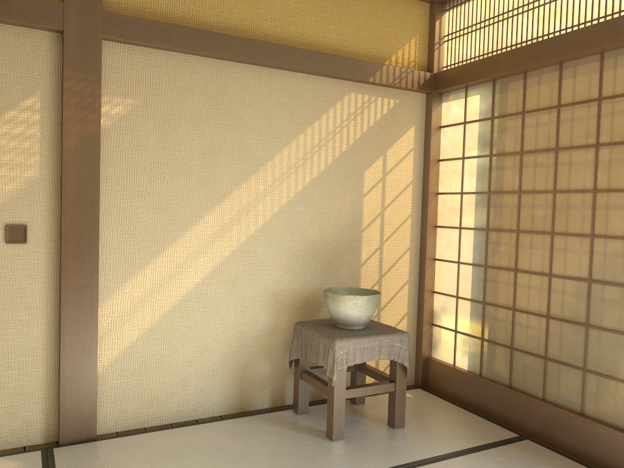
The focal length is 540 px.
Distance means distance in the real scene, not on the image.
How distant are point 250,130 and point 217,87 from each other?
0.33 m

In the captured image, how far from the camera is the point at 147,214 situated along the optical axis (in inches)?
124

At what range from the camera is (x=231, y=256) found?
11.2 feet

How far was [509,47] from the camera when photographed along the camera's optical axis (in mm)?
3503

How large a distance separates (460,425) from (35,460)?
2415 millimetres

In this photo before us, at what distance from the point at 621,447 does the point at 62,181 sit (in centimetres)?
323

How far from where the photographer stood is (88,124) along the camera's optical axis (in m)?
2.92

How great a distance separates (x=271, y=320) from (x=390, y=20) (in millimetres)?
2295

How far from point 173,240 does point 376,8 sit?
217cm

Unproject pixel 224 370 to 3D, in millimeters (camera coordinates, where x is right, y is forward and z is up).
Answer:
(-557, 3442, -871)

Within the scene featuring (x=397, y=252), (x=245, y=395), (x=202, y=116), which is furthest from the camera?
(x=397, y=252)

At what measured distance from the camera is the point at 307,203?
144 inches

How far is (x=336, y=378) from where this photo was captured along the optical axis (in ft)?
9.91

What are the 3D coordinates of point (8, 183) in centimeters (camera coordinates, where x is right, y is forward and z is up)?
(-159, 282, 27)

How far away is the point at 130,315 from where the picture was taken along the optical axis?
3148 millimetres

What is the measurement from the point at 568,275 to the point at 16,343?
3086 millimetres

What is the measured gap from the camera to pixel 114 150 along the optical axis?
3.06 m

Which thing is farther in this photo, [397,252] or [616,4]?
[397,252]

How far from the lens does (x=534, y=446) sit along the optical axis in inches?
122

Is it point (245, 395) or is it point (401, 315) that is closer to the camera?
point (245, 395)

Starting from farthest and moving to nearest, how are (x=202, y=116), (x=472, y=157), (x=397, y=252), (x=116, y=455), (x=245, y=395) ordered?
(x=397, y=252), (x=472, y=157), (x=245, y=395), (x=202, y=116), (x=116, y=455)

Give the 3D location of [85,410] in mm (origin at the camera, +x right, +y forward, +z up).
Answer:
(-1252, 2990, -976)
